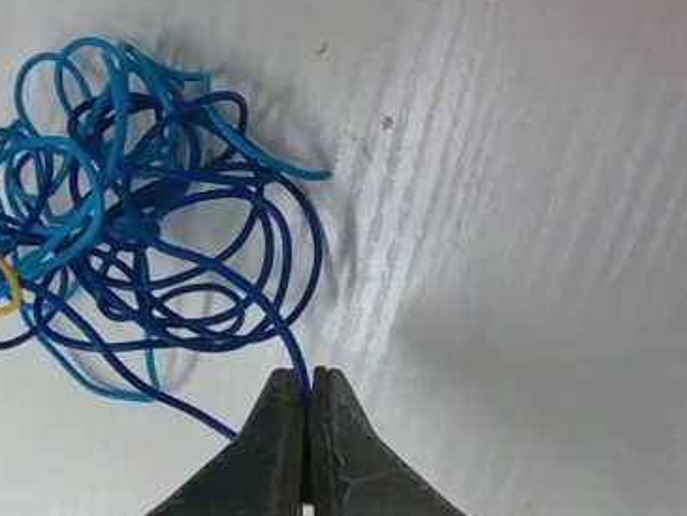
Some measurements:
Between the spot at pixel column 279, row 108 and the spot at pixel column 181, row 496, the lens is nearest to the spot at pixel column 181, row 496.
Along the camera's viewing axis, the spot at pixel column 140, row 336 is 19.8 cm out.
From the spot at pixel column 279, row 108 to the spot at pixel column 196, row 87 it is 2.1 cm.
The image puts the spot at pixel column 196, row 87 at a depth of 18.2 cm.
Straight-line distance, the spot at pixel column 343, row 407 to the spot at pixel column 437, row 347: 5.6 cm.
